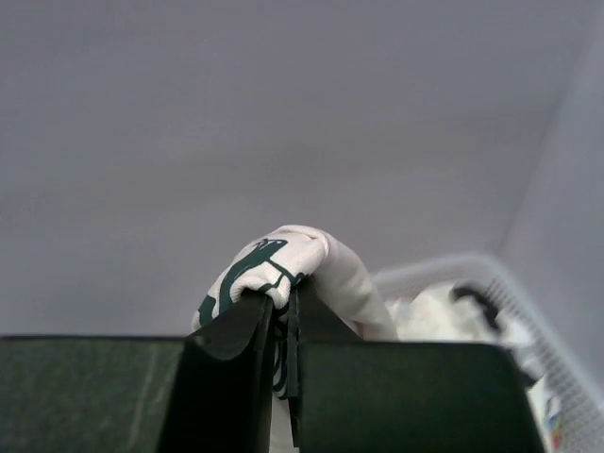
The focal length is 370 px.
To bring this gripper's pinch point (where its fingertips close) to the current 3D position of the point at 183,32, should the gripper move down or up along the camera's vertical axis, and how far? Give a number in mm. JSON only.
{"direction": "up", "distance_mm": 207}

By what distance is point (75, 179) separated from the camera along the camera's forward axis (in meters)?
0.449

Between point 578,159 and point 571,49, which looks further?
point 578,159

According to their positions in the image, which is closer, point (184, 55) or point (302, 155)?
point (184, 55)

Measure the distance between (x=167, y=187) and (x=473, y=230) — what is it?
464 millimetres

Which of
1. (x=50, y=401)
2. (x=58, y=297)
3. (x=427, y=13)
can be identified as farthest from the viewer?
(x=58, y=297)

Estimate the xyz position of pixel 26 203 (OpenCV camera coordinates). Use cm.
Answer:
(-35.1, -3.7, 46.6)

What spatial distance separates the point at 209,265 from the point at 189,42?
0.330 m

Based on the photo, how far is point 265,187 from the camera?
48.7 cm

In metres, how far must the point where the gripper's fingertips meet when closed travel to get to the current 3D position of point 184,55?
0.308

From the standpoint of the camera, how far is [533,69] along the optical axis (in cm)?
40.5

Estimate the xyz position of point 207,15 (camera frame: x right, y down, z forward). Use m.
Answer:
(-0.089, -0.202, 0.341)

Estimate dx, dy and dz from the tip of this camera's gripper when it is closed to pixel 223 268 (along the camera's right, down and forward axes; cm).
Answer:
(-12.0, 4.2, 44.3)

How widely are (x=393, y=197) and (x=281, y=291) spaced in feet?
1.450

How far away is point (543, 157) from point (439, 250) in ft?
0.667

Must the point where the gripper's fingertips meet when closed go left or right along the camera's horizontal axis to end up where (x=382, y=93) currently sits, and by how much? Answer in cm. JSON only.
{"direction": "right", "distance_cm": 9.6}

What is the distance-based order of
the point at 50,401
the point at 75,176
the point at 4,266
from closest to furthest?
the point at 50,401 < the point at 75,176 < the point at 4,266

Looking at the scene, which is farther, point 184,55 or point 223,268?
point 223,268

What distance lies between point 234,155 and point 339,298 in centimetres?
32.0

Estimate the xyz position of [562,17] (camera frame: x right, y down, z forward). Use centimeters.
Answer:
(26.3, -21.7, 37.0)

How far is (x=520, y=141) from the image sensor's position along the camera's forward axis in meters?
0.472

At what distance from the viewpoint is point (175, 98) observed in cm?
39.2

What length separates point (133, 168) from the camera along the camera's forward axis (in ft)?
1.467

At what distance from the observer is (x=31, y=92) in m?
0.372

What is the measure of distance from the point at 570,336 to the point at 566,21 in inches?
15.98

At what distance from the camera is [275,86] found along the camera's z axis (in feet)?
1.292

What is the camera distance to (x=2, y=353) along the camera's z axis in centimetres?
3.3
